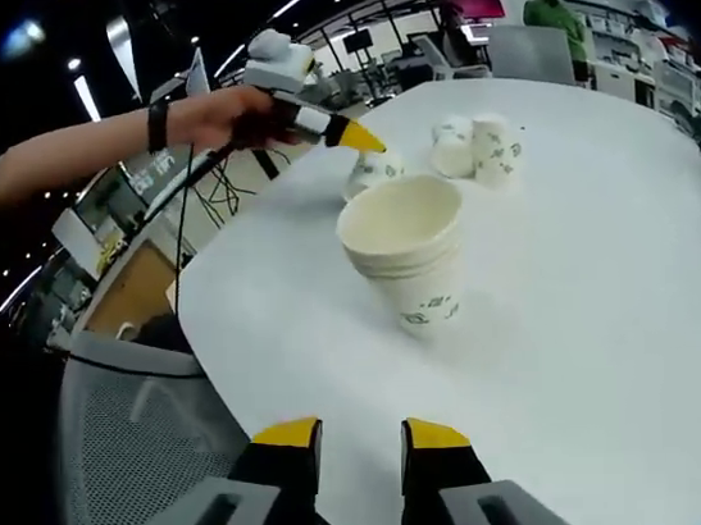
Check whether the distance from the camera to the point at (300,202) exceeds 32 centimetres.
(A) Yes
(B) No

(A) Yes

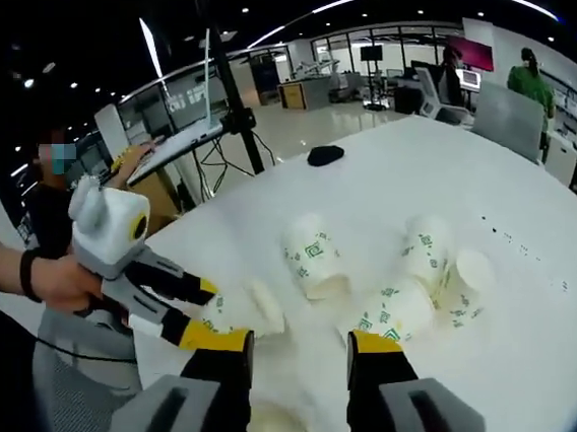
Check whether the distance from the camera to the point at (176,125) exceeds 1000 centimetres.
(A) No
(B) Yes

(A) No

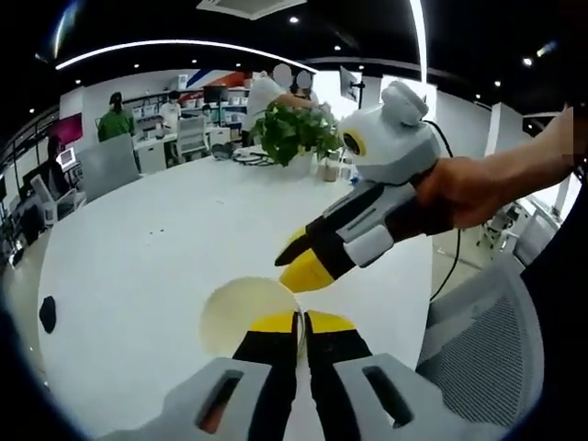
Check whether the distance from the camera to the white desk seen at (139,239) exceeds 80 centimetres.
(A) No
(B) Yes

(A) No

